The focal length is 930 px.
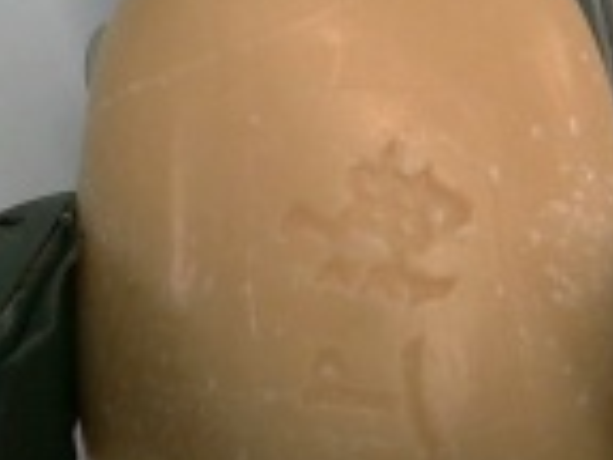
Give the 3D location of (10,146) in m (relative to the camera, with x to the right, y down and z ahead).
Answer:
(-0.060, -0.017, 0.185)

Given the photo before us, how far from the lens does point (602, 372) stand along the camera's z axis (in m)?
0.08

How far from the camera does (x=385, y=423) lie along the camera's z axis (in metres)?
0.07

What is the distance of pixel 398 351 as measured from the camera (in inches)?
2.81

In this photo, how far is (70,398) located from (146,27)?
0.03 m

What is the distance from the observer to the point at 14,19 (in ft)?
0.62

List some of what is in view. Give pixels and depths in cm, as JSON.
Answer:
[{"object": "tan oval soap bar", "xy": [359, 291], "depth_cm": 7.1}]

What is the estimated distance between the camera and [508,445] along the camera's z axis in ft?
0.24

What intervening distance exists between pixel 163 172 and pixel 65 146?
0.386 ft

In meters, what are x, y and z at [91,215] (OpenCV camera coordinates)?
(-0.019, -0.001, 0.082)

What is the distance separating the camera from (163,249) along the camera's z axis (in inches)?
2.95

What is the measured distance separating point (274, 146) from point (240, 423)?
0.071 ft

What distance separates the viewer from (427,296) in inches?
2.82

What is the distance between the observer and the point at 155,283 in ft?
0.25
